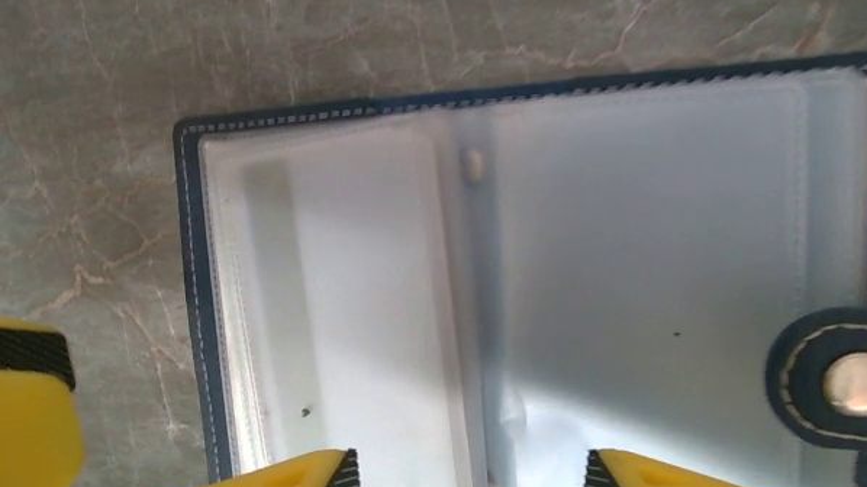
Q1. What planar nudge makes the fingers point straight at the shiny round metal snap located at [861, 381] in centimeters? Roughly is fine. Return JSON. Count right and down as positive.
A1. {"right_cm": 6, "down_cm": -2}

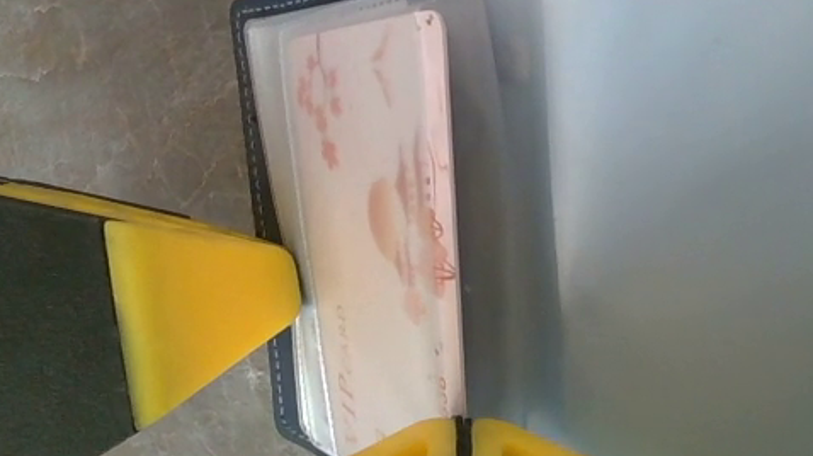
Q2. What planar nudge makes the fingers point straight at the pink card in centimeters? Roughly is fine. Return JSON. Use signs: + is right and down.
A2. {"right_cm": -2, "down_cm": -4}

